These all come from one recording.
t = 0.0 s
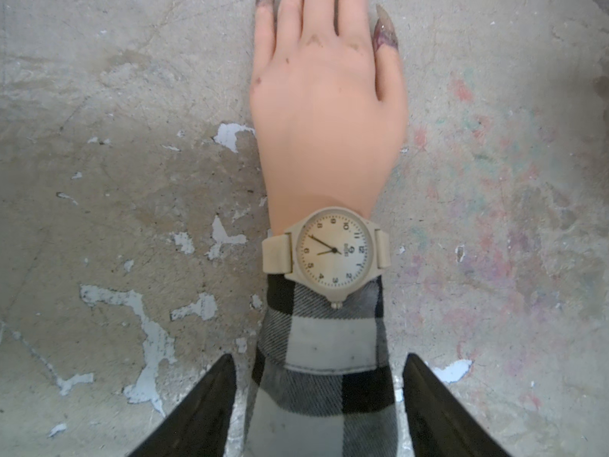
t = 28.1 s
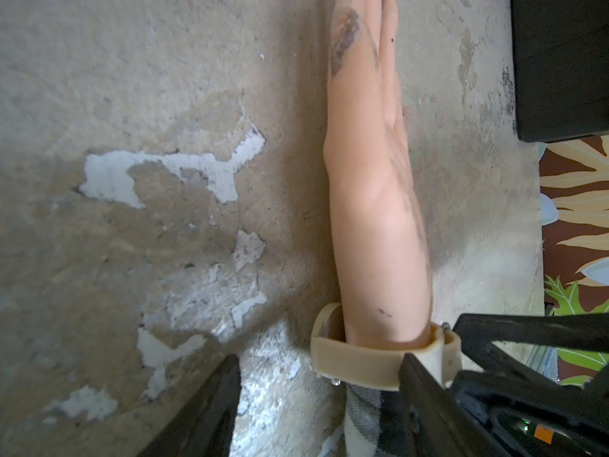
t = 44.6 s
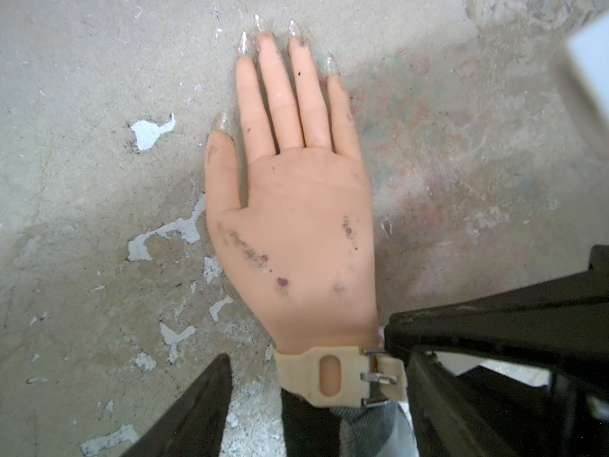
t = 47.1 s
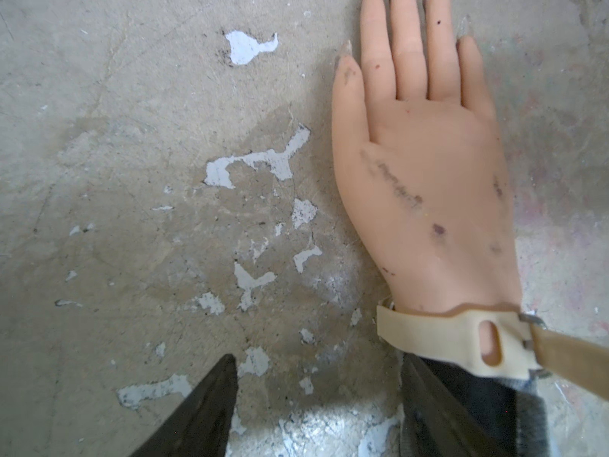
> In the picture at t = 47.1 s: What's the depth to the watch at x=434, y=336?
9.2 cm.
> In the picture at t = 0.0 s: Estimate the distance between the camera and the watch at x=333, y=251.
9.8 cm.
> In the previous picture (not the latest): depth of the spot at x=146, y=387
15.9 cm.
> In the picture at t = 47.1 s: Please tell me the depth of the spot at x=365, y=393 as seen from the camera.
13.0 cm.
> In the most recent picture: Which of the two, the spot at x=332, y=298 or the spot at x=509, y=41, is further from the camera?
The spot at x=509, y=41.
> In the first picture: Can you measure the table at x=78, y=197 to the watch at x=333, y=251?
14.4 cm.
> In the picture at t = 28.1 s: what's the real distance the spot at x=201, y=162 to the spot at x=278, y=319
7.0 cm.
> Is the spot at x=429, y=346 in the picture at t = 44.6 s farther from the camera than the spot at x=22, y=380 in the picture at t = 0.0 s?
No.
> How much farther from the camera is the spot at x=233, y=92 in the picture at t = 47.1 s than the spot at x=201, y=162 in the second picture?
5.0 cm.
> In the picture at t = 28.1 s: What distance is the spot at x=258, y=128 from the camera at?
11.1 cm.
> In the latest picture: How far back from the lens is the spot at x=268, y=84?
15.0 cm.
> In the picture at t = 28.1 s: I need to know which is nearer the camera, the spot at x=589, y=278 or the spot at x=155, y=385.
The spot at x=155, y=385.
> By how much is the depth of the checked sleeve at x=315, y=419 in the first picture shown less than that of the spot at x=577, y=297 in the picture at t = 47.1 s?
5.1 cm.
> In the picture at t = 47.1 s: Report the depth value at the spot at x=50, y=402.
12.4 cm.
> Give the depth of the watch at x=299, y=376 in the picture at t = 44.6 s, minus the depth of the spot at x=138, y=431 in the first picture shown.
-2.7 cm.
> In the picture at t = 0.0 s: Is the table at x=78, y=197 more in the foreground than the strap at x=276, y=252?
No.
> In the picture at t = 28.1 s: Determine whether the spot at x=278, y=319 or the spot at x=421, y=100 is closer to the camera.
The spot at x=278, y=319.
